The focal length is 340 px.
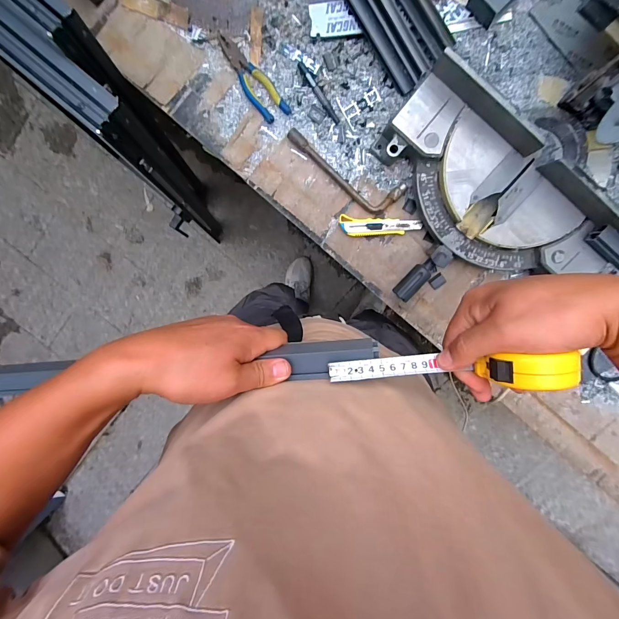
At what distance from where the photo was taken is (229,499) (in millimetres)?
208

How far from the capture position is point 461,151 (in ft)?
1.96

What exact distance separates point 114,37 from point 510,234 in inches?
33.87

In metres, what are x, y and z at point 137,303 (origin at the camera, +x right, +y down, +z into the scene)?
(-0.760, -0.027, 1.480)

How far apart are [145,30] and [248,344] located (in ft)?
2.43

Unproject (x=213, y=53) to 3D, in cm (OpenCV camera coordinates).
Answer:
(-19.4, -51.5, 67.4)

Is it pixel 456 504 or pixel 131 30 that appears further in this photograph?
pixel 131 30

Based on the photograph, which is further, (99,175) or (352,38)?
(99,175)

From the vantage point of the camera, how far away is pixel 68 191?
139.8cm

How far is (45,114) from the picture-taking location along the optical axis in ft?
4.39

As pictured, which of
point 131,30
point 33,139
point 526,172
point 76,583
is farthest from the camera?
point 33,139

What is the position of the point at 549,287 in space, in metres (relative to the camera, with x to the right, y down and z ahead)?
(0.180, -0.016, 0.252)

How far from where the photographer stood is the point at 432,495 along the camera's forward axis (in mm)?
239

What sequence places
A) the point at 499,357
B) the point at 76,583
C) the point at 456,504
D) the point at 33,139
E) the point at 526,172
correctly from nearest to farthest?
the point at 76,583, the point at 456,504, the point at 499,357, the point at 526,172, the point at 33,139

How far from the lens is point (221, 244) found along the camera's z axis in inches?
55.67

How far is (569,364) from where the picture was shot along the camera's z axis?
0.26m

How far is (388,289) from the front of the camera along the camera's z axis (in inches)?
28.58

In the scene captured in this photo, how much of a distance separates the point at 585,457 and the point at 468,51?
0.91 metres

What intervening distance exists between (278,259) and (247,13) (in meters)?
0.85

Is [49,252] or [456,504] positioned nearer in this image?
[456,504]

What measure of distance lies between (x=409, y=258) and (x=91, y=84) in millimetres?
625

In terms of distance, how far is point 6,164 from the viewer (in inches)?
54.43

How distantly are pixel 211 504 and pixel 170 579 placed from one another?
0.04 metres
